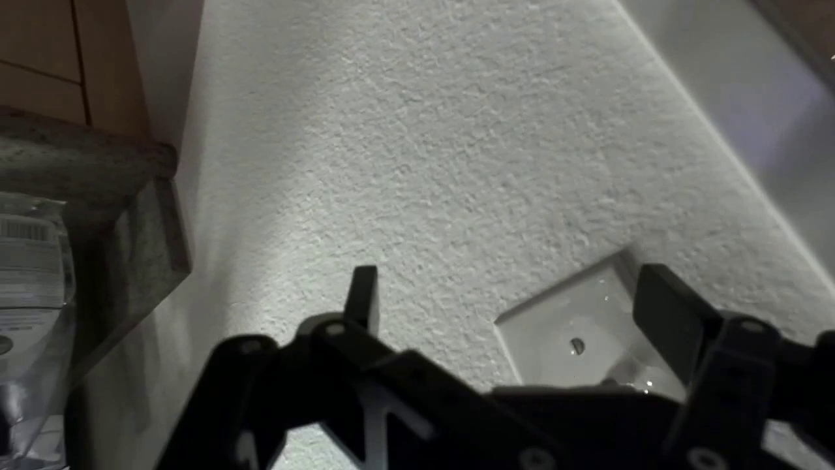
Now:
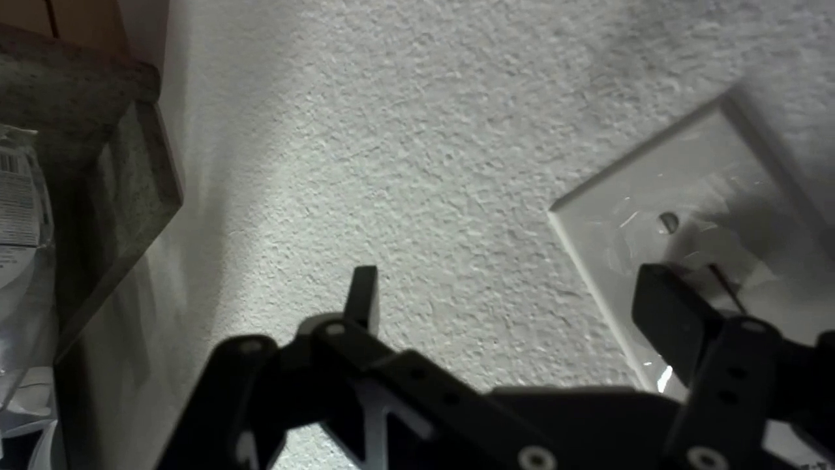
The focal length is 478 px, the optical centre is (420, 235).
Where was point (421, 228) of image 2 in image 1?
[396, 322]
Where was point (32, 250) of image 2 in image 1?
[57, 312]
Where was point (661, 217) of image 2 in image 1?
[572, 341]
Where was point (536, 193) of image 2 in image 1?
[485, 307]
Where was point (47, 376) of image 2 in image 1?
[59, 423]
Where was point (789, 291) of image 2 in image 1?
hidden
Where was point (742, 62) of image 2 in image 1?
[630, 232]
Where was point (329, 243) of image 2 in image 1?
hidden
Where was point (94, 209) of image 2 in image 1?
[108, 267]
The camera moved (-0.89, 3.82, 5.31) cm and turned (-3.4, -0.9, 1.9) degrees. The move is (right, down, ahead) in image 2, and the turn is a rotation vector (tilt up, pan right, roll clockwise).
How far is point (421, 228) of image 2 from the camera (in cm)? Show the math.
In image 1: (396, 322)
Lens distortion: small
Without the rotation = (396, 322) rotated by (3.4, 0.9, -1.9) degrees = (406, 294)
Parallax in y = 294 - 228 = 66 px
Pixels from centre = 294 - 235 = 59 px
Depth = (focal length × move down - pixels from centre × move ahead) / parallax = (478 × 3.82 - 59 × 5.31) / 66 = (1825.96 - 313.29) / 66 = 1512.67 / 66 = 22.9 cm
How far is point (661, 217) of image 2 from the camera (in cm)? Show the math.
In image 1: (572, 341)
Lens distortion: small
Without the rotation = (572, 341) rotated by (3.4, 0.9, -1.9) degrees = (582, 307)
Parallax in y = 307 - 217 = 90 px
Pixels from centre = 307 - 235 = 72 px
Depth = (focal length × move down - pixels from centre × move ahead) / parallax = (478 × 3.82 - 72 × 5.31) / 90 = (1825.96 - 382.32) / 90 = 1443.64 / 90 = 16.0 cm
